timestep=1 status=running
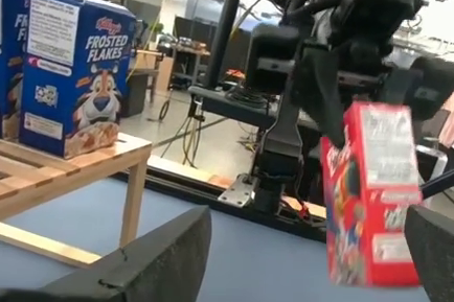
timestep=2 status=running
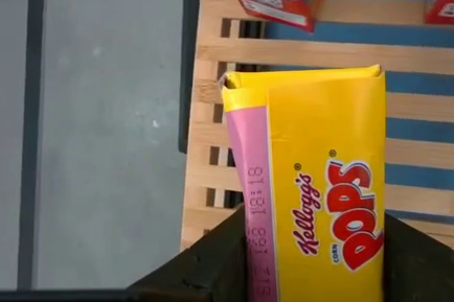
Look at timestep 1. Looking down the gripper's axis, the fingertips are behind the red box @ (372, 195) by 9.3 cm.
